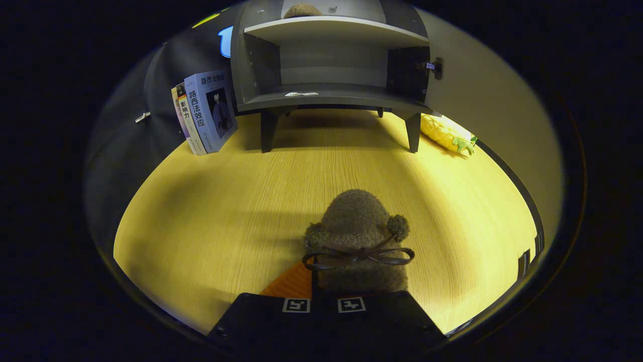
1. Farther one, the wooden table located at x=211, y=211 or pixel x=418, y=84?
Pixel x=418, y=84, by depth.
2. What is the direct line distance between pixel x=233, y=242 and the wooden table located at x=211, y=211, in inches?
The distance is about 3.0 in.
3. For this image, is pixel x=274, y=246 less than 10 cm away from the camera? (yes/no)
No.
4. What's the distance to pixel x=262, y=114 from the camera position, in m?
The depth is 0.288 m.
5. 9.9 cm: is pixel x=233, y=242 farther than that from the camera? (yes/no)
Yes.
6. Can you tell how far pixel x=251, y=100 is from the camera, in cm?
Pixel x=251, y=100 sits about 23.7 cm away.
